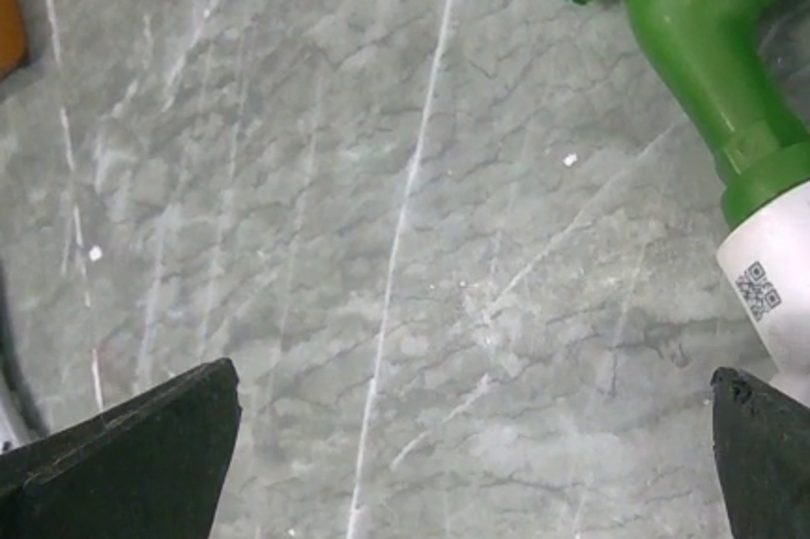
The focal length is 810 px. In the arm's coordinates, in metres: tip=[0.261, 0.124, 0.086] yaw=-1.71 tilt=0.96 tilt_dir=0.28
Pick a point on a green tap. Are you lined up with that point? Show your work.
Green tap: pixel (711, 14)
Where the gripper would land if it went straight down: (623, 344)
Error right in the picture ≈ 0.030 m
Error up in the picture ≈ 0.075 m
Picture right, in the arm's axes = (cos(yaw), sin(yaw)) = (cos(-1.71), sin(-1.71)) = (-0.139, -0.990)
Picture up, in the arm's axes = (-sin(yaw), cos(yaw)) = (0.990, -0.139)
Move = error right × picture right + error up × picture up = 0.030 × (-0.139, -0.990) + 0.075 × (0.990, -0.139) = (0.070, -0.040) m
Goal = tip + move = (0.261, 0.124) + (0.070, -0.040) = (0.331, 0.084) m
Distance to move = √(0.070² + (-0.040)²) = 0.081 m
Lined up (within 0.02 m)? 0.081 ≥ 0.02, so no
